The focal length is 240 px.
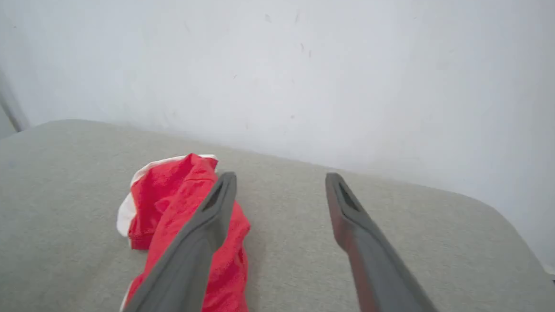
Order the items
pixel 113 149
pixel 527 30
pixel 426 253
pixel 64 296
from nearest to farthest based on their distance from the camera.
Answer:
pixel 64 296, pixel 426 253, pixel 527 30, pixel 113 149

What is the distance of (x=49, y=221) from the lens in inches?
12.68

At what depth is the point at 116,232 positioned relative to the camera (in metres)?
0.31

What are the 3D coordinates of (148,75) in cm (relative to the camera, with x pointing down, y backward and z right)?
(-22.6, -66.8, -35.8)

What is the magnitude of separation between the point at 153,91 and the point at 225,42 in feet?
0.94

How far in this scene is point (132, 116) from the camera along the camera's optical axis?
76.8cm

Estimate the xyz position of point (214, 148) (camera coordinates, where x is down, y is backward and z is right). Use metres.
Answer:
(-0.018, -0.544, -0.144)

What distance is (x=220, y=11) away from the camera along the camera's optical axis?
1.718 ft

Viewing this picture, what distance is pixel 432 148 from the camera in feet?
1.64

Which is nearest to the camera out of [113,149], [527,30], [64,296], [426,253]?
[64,296]

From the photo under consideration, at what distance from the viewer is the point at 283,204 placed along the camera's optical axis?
37.8 cm

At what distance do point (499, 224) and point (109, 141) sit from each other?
2.650ft

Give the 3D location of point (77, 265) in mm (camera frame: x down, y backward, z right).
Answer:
(129, -269, -238)

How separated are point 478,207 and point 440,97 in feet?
0.72

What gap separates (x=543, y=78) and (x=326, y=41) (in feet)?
1.29

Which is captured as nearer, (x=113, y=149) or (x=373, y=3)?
(x=373, y=3)

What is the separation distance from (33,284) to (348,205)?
363 millimetres

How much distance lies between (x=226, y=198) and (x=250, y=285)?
20.8cm

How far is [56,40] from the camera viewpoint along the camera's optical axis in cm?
72.3

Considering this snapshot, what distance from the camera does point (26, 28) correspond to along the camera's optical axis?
2.432ft

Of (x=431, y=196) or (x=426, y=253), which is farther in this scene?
(x=431, y=196)

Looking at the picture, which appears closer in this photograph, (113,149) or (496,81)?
(496,81)

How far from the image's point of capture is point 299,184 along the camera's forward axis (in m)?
0.43
